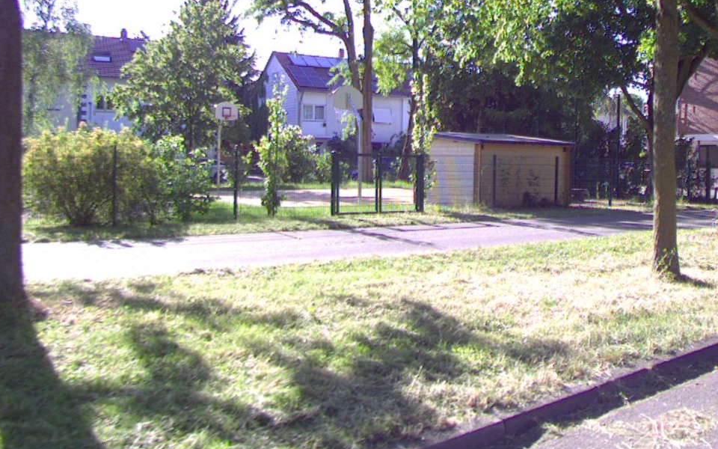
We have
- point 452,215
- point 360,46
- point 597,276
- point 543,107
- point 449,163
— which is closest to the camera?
point 597,276

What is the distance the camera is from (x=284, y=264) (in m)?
9.70

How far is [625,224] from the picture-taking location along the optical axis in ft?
52.7

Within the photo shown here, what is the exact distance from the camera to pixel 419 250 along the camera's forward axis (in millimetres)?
11089

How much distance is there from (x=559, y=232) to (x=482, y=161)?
6.24m

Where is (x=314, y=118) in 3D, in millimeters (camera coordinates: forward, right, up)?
(57868, -3424, 7988)

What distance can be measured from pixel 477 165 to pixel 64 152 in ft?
35.6

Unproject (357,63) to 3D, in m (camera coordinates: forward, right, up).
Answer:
(38.24, -0.05, 8.03)

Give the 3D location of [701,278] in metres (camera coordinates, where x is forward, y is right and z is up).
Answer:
(8.90, 4.17, -0.63)

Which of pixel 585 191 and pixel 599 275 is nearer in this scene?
pixel 599 275

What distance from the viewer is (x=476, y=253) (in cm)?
1112

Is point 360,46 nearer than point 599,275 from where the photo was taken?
No

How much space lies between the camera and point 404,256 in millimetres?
10684

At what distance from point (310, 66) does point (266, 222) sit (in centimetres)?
4594

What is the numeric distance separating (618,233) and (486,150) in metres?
7.60

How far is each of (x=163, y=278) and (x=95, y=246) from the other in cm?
342

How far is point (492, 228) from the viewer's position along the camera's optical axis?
15066 millimetres

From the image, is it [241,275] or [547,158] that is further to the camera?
[547,158]

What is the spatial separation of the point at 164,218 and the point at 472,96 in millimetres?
27923

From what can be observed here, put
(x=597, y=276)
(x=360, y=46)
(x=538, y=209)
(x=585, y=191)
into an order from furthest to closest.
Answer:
(x=360, y=46), (x=585, y=191), (x=538, y=209), (x=597, y=276)

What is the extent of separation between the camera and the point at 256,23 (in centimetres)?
4059

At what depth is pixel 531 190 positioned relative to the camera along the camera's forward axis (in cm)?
2069

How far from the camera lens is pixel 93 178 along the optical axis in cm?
1529
